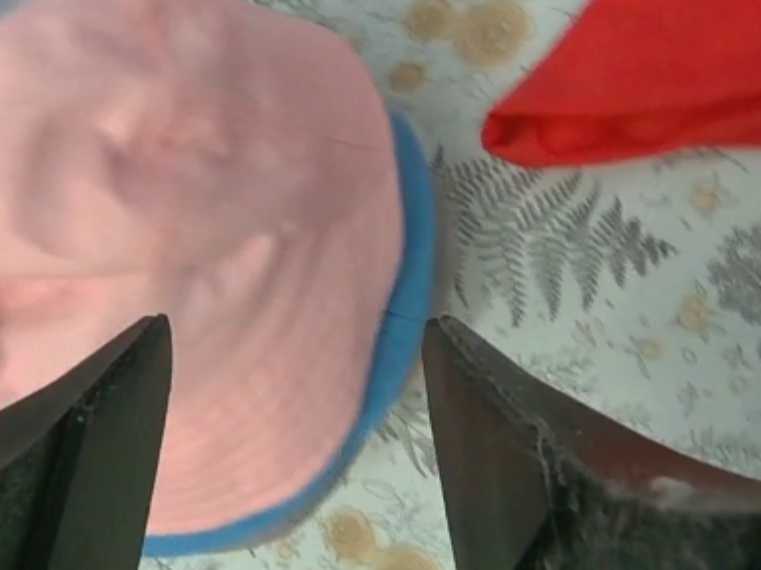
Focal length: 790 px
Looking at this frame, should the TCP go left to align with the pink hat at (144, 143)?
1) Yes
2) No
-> 1
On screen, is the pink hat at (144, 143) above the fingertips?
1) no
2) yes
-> 2
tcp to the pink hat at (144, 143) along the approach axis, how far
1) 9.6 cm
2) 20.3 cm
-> 1
